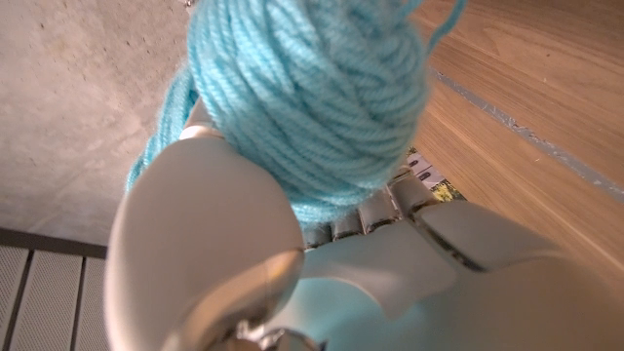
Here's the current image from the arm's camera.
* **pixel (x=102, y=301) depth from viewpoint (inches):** 44.3
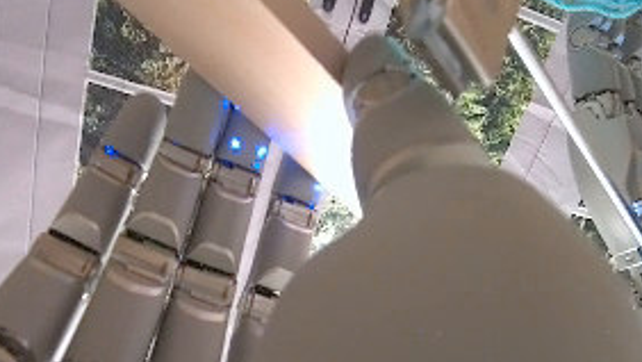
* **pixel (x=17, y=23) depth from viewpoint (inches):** 21.9
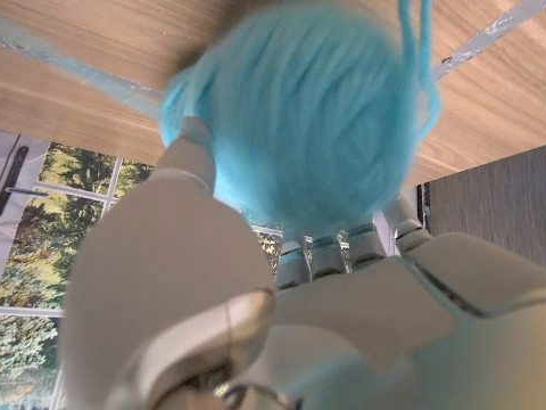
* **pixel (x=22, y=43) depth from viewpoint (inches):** 10.7
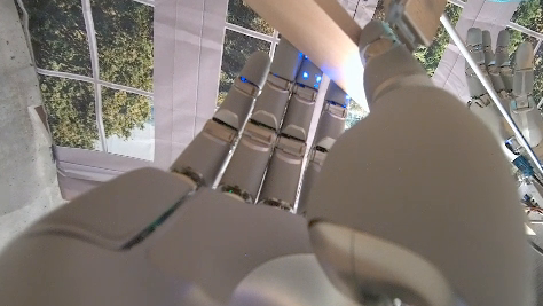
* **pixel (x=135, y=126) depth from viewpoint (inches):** 29.2
